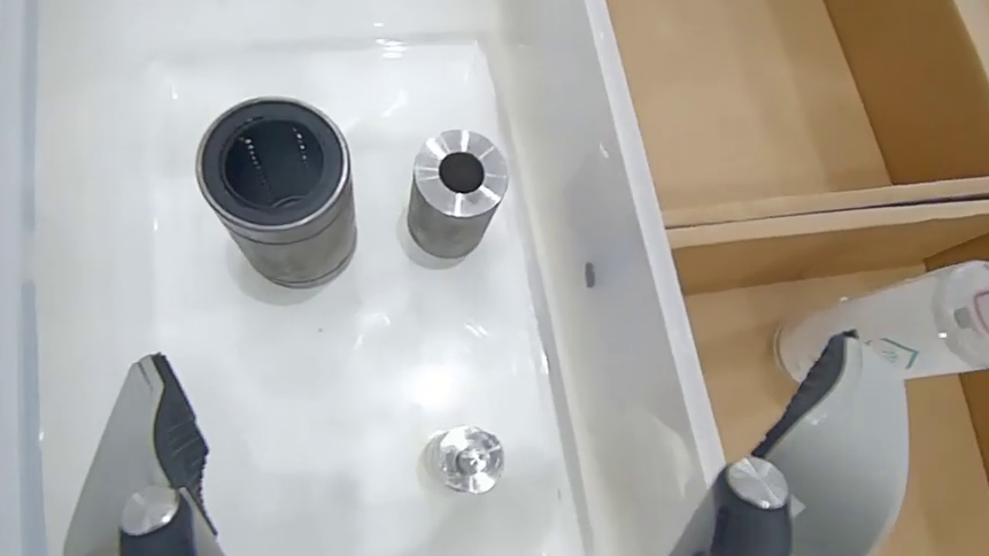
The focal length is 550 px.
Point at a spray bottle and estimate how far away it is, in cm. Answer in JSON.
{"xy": [966, 308], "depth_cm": 18.1}
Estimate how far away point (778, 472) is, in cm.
8.4
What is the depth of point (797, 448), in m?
0.087
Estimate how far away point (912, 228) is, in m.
0.233
